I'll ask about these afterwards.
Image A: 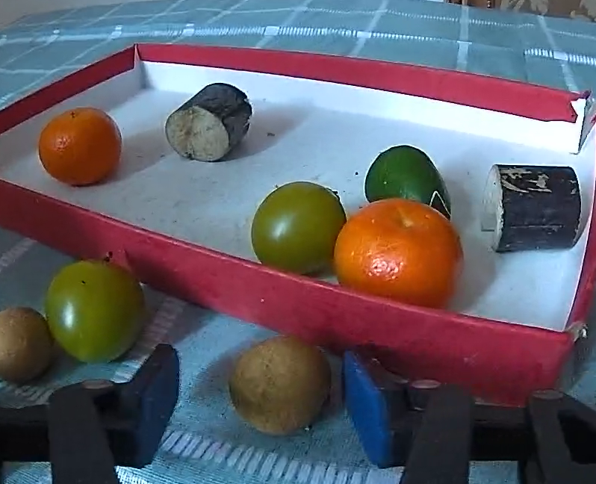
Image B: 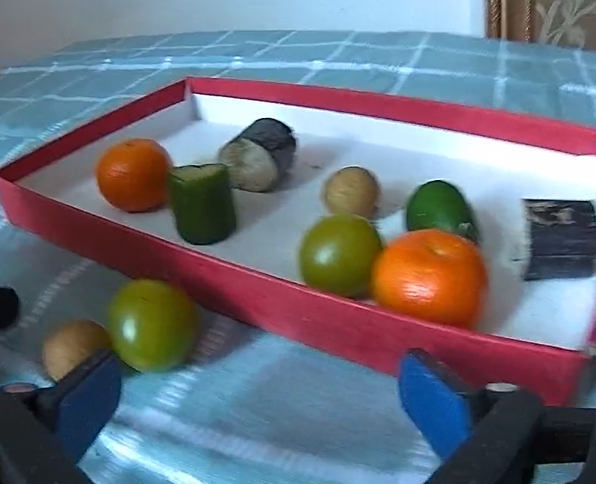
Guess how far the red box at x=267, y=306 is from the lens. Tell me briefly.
Depth: 20.5cm.
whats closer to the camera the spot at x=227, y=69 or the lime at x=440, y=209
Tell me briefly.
The lime at x=440, y=209 is closest.
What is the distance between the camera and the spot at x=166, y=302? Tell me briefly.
Depth: 19.7cm.
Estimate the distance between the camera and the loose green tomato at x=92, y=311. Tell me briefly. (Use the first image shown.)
It's 16.9cm away.
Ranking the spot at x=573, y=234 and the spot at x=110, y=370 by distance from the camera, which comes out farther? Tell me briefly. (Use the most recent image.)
The spot at x=573, y=234.
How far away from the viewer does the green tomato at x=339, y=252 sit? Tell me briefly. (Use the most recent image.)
Looks like 21.7cm.
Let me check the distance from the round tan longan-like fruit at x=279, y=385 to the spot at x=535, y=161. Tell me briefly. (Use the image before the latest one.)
The distance is about 20.1cm.
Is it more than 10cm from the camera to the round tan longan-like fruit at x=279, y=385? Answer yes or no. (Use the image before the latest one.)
Yes.
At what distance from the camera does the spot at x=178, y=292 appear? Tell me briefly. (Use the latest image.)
It's about 20.3cm away.
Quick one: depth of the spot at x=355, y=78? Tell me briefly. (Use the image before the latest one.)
32.5cm, roughly.
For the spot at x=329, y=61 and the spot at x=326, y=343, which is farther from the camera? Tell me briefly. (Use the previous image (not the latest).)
The spot at x=329, y=61 lies farther out.
